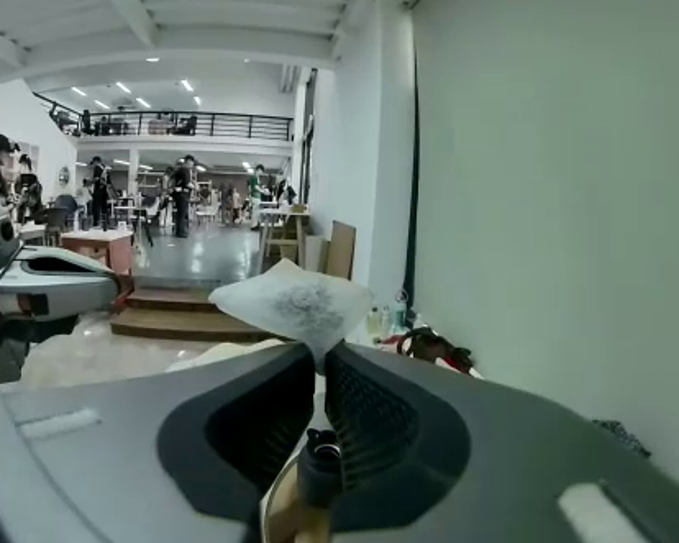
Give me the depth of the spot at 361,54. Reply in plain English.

It's about 1.42 meters away.

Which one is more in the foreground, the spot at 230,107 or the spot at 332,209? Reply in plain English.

It looks like the spot at 332,209 is nearer.

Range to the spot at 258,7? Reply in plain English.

Roughly 1.33 meters from the viewpoint.

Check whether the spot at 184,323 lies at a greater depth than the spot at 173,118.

No

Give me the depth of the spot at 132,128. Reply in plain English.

Somewhere near 3.88 meters.

